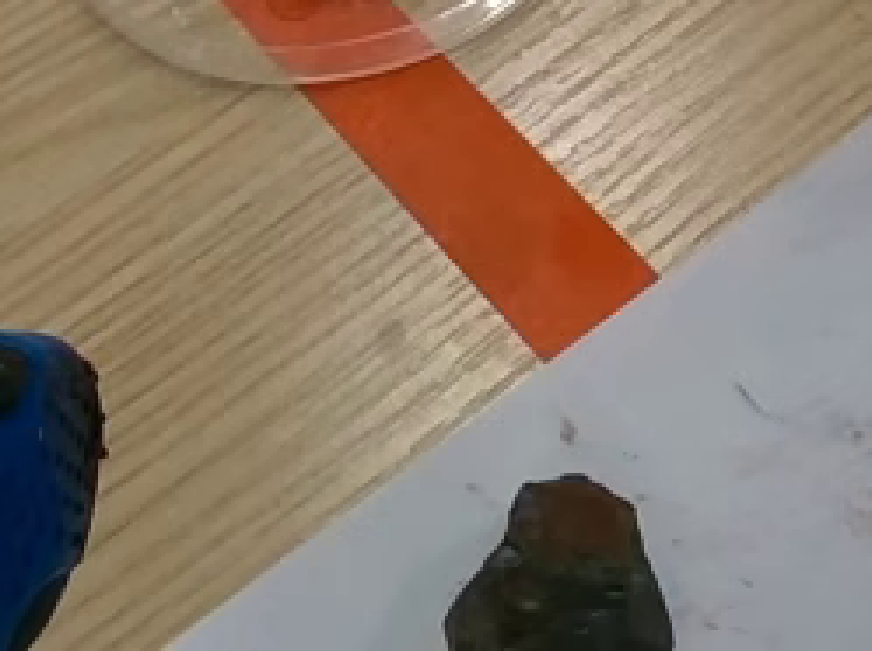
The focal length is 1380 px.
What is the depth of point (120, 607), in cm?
17.1
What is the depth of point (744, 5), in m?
0.203
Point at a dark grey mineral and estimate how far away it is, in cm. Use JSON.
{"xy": [562, 617], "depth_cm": 14.6}
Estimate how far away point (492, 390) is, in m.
0.179
